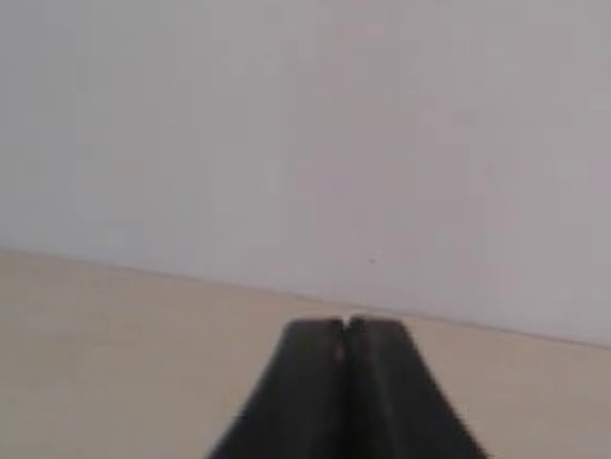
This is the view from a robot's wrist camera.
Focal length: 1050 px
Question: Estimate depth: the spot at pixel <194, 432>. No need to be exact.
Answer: 57 centimeters

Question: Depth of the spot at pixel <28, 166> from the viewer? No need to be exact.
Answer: 71 centimeters

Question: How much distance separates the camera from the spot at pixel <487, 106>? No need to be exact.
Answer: 64 centimeters

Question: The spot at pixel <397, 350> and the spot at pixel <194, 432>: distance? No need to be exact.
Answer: 48 centimeters

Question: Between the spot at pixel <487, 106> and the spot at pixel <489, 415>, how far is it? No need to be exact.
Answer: 18 centimeters

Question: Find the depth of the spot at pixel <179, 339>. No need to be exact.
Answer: 66 centimeters

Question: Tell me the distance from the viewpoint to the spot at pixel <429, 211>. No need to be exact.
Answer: 68 centimeters

